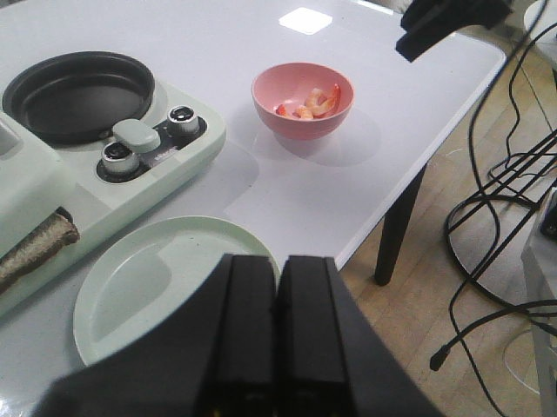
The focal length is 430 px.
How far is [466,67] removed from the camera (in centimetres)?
72.2

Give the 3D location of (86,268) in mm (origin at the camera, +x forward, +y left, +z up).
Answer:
(427, 191, -79)

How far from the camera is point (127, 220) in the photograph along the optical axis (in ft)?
1.41

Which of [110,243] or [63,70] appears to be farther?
[63,70]

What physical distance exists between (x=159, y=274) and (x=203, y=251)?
0.159ft

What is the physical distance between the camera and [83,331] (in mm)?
366

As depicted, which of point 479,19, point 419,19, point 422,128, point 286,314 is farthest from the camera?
point 422,128

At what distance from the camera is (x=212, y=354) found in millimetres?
74

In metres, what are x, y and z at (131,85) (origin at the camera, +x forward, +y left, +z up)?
(0.550, 0.189, 0.133)

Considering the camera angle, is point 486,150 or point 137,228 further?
point 486,150

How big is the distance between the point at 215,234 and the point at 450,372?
974mm

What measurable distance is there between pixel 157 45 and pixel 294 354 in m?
0.74

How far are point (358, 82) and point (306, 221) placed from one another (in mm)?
300

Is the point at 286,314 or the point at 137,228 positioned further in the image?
the point at 137,228

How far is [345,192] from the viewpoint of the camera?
51.6cm

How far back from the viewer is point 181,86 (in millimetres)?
651

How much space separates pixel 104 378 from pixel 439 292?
4.531 ft

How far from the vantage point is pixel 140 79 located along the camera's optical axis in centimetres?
54.1

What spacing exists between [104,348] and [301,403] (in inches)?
13.73

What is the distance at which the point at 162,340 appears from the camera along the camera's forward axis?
0.07m

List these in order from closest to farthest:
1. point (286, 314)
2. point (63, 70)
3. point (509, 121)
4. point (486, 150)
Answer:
1. point (286, 314)
2. point (63, 70)
3. point (486, 150)
4. point (509, 121)

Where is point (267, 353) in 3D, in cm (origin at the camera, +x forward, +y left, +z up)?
(7.7, 0.2, -2.9)

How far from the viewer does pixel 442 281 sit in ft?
4.40
